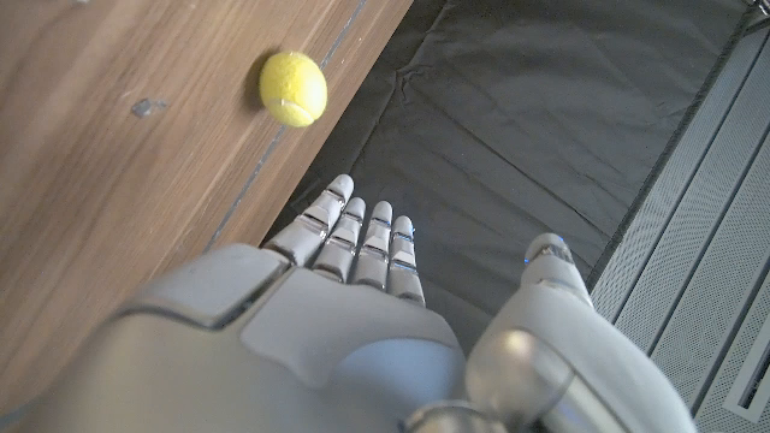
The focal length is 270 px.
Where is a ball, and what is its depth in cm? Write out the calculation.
Location: (295, 88)
Endpoints: (259, 89), (326, 89)
Size in pixels = 326 - 259 = 67 px
True size ~ 6.2 cm
Depth = focal length * true size / size in pixels = 270 * 6.2 / 67 = 25.0 cm
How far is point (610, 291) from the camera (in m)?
1.32
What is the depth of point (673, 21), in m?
0.72
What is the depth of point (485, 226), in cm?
70.9
